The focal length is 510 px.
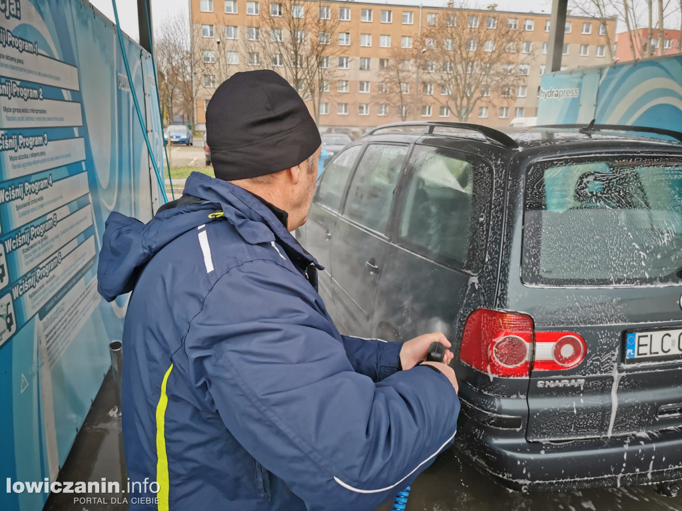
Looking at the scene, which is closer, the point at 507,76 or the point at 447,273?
the point at 447,273

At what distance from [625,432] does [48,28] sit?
11.0ft

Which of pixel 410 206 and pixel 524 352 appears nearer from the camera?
pixel 524 352

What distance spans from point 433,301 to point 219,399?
5.48 feet

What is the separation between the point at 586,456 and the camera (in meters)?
2.16

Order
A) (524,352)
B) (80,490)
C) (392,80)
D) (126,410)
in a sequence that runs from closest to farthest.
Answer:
(126,410), (524,352), (80,490), (392,80)

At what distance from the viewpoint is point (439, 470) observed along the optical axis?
2902mm

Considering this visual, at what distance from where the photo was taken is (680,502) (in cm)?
261

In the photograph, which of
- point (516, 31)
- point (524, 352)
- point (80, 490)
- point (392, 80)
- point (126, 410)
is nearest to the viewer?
point (126, 410)

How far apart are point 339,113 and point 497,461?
54.3 meters

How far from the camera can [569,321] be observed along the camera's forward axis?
2.11 metres

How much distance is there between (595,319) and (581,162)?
2.32 feet

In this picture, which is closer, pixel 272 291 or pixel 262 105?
pixel 272 291

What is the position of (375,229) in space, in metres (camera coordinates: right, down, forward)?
(0.23, -0.17, 3.38)

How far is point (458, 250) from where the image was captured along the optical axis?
2463 millimetres

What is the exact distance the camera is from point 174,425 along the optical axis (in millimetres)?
1091

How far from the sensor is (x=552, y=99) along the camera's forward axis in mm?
8539

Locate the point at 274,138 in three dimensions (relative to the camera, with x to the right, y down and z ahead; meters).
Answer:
(-0.16, -0.29, 1.25)

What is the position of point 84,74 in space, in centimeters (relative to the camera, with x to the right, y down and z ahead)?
(-161, -114, 321)

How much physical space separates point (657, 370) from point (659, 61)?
5.40 metres

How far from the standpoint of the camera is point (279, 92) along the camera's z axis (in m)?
1.26

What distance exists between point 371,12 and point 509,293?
5578cm

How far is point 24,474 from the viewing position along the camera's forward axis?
2162mm
